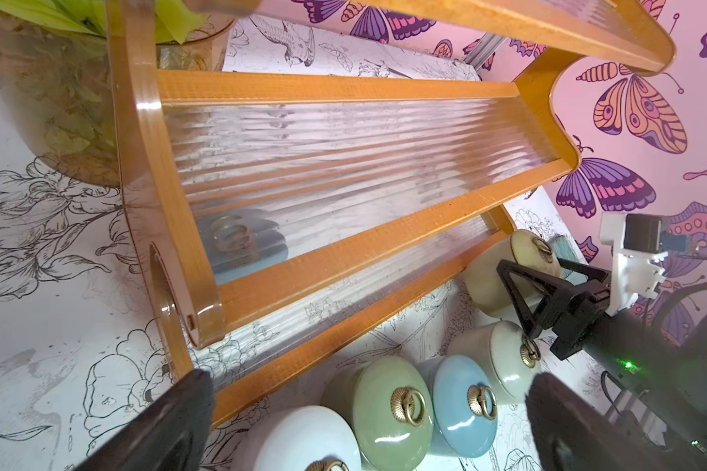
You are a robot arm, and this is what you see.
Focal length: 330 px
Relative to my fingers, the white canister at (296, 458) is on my left.
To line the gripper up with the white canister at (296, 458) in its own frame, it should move 0.048 m to the left and 0.137 m down.
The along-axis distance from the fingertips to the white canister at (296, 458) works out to 0.053 m.
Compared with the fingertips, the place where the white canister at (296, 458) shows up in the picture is lower.
